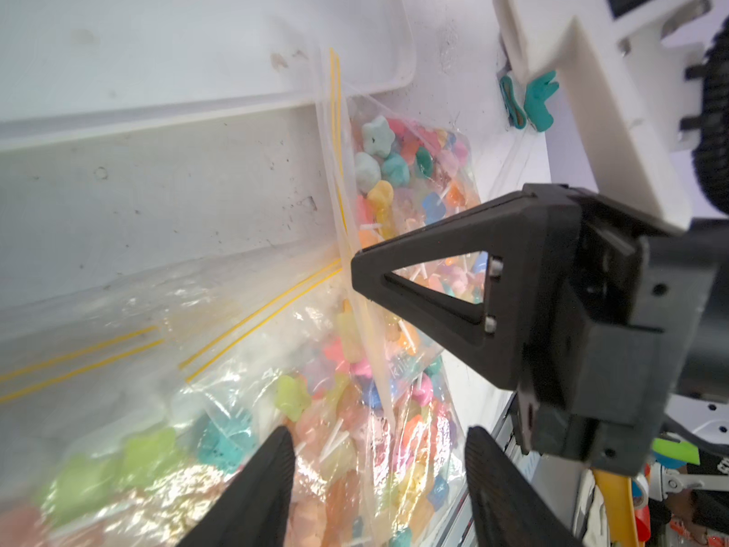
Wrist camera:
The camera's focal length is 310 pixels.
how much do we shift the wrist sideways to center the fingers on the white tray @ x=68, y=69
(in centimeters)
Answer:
Something like 10.6 cm left.
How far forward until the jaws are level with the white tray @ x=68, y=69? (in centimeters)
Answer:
Estimated 5.8 cm.
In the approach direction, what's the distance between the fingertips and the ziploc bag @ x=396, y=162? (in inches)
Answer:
Still 6.3 in.
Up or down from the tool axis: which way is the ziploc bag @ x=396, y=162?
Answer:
Move up.
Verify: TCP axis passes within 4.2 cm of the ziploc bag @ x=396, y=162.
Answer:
no
